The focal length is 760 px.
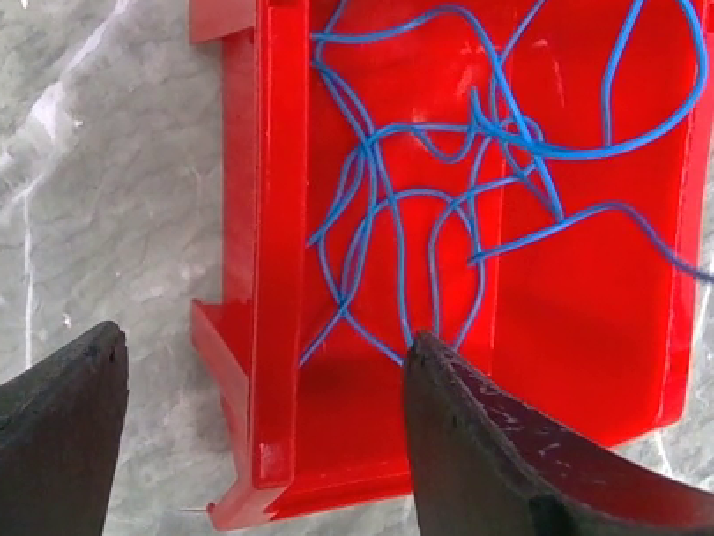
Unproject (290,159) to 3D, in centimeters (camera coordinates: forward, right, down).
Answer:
(15.4, -1.4, -2.2)

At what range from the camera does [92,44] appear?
0.21 metres

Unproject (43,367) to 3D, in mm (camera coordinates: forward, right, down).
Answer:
(113, -48, 15)

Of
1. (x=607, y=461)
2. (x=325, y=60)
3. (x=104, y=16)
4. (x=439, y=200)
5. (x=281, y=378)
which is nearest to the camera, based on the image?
(x=607, y=461)

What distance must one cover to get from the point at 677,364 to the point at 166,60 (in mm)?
165

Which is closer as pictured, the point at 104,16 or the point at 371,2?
the point at 104,16

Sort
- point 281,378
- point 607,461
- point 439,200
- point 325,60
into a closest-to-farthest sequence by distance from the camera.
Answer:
point 607,461
point 281,378
point 325,60
point 439,200

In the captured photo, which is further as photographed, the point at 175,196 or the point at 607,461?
the point at 175,196

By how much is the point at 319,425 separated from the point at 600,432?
0.08m

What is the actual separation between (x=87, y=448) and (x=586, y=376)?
0.544ft

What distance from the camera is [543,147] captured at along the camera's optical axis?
240 mm

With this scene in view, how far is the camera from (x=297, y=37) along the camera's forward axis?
15.0 cm

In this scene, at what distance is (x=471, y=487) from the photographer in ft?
0.30

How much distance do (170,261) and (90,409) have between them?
11.4cm

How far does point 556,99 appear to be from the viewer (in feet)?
0.80

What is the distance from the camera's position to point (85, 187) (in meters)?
0.21

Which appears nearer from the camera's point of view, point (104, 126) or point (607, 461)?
point (607, 461)

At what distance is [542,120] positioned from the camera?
0.25m

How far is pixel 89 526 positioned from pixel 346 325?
0.14 m

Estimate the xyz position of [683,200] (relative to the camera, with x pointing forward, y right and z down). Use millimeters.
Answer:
(202, 83, -18)

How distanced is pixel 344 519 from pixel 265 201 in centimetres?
15.8

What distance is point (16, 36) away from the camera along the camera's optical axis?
19.8 centimetres

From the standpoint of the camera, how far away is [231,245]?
0.23 m
